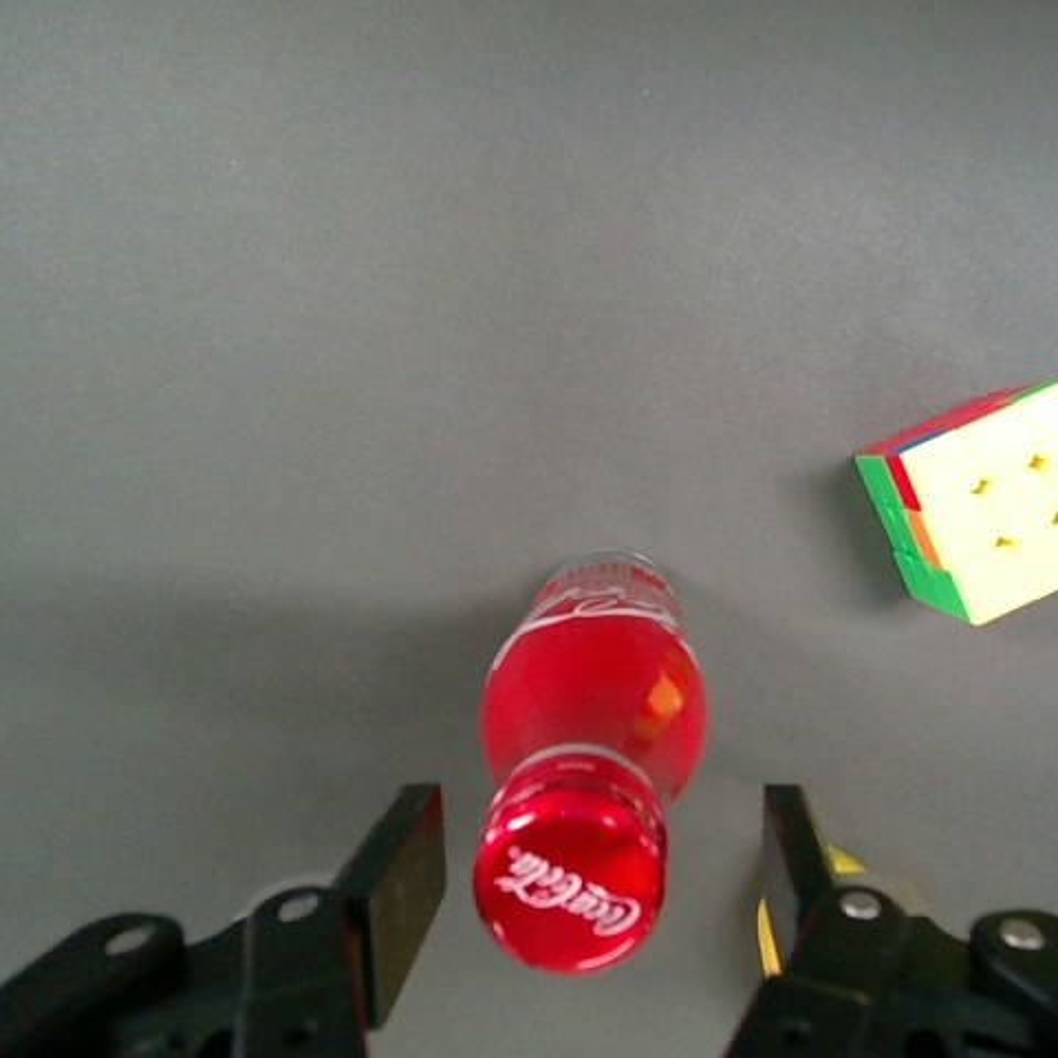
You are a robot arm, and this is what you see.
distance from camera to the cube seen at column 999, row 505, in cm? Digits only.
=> 22.4
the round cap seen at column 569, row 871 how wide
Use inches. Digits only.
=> 1.0
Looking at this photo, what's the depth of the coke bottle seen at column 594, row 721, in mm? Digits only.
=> 143
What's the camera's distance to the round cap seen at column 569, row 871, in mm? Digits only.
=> 113
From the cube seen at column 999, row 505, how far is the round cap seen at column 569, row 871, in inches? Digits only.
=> 6.3
